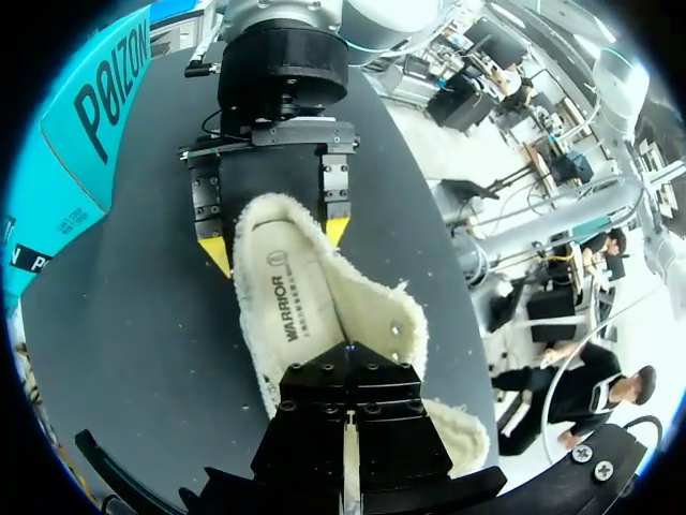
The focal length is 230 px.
### How far is it from the spot at [482, 195] over to the spot at [518, 159] in centimetres? A rough figure will do.
249 cm

### Need to know the nearer one: the spot at [518, 159] or the spot at [178, 322].
The spot at [178, 322]

### What's the range from the camera to the spot at [429, 355] in centimetres? A rough figure will do.
24 cm

### Which one is more in the foreground, the spot at [253, 121] or the spot at [482, 195]?
The spot at [253, 121]

